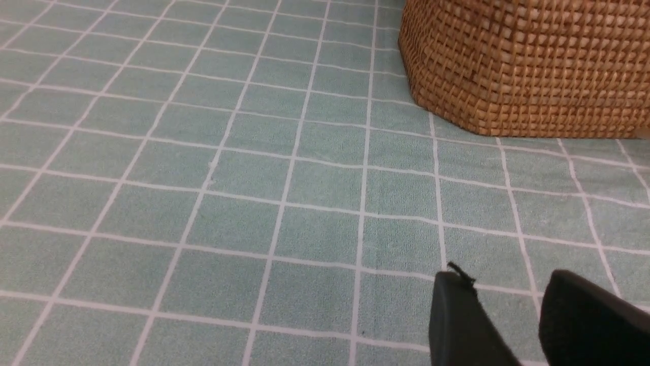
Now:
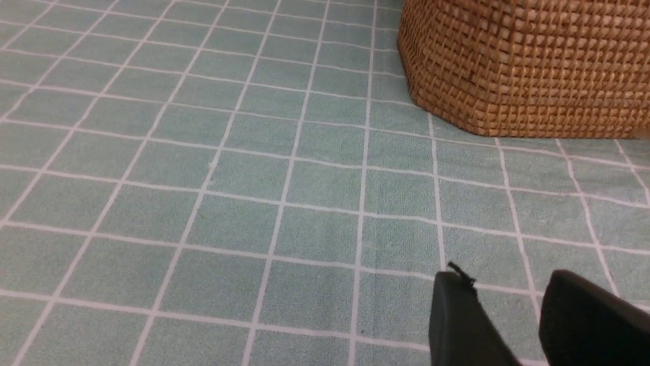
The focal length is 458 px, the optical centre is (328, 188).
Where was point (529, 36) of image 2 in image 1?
[531, 36]
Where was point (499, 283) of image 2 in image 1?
[501, 284]
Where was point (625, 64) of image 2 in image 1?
[628, 63]
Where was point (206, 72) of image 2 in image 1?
[207, 71]
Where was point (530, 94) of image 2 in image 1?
[532, 94]
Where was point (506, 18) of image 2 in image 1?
[508, 17]
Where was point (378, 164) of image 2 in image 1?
[379, 164]
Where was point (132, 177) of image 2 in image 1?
[132, 176]
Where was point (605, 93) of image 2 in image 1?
[607, 93]
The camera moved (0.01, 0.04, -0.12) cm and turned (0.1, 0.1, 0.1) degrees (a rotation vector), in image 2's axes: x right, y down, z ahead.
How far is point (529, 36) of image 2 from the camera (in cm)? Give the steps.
Same point in image 1: (531, 36)
Lens distortion: small
Corrected for the turn = (531, 36) rotated by (-0.1, -0.1, -0.1) degrees = (530, 37)
Disparity in x = 530 − 529 = 1 px, too small to triangulate
Depth by eye ≈ 29.1 cm
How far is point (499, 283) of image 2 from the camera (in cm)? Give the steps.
Same point in image 1: (501, 284)
Lens distortion: small
Corrected for the turn = (501, 284) rotated by (-0.1, -0.1, -0.1) degrees = (500, 284)
Disparity in x = 500 − 499 = 1 px, too small to triangulate
Depth by eye ≈ 24.9 cm
